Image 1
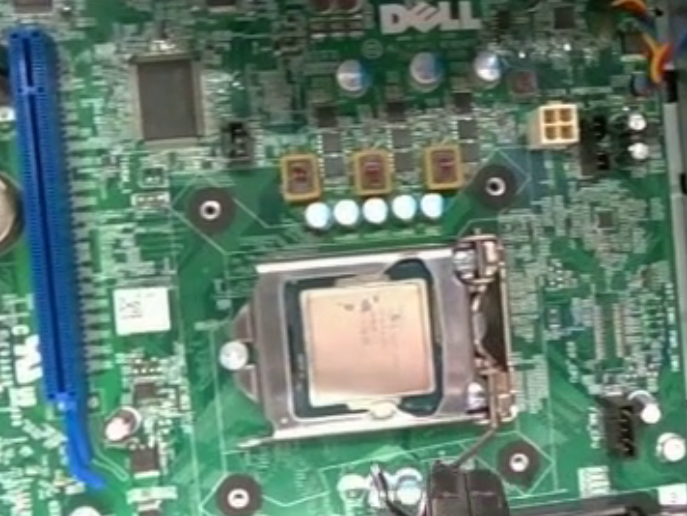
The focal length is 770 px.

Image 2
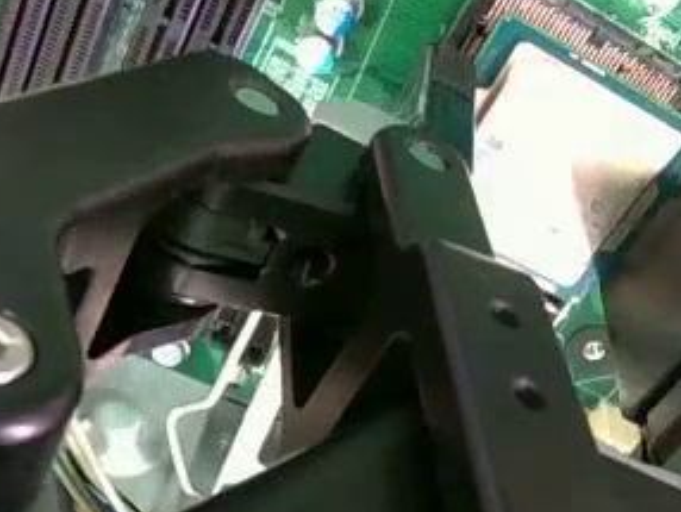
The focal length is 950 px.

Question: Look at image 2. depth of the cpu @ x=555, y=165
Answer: Approximately 15.1 centimetres.

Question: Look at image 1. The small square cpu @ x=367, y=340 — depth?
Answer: Approximately 19.7 centimetres.

